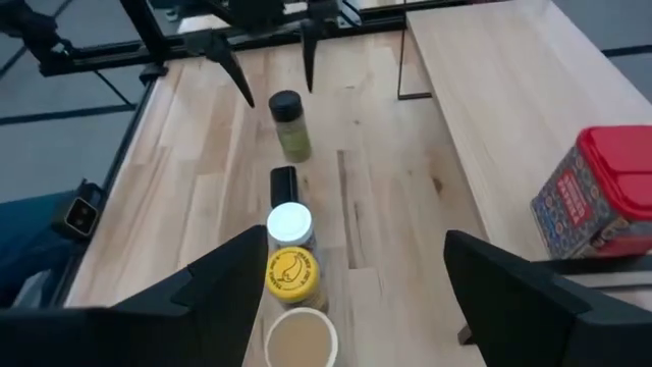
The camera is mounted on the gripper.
- Is the lid at (614,146) beyond where the jaws end up after a 4 centimeters advance along their pointing direction?
= yep
- Is the white-capped jar at (290,229) beyond where the jaws end up after a 10 centimeters advance along their pointing direction?
= yep
- In this wrist-cam shot, should you move up or down to point straight at the lid at (614,146)?
= up
- L/R offset to the white-capped jar at (290,229) from the tips, in centimetres? Positive means left.
= 4.6
- Do we move right or left to line up with the lid at (614,146)?
= right
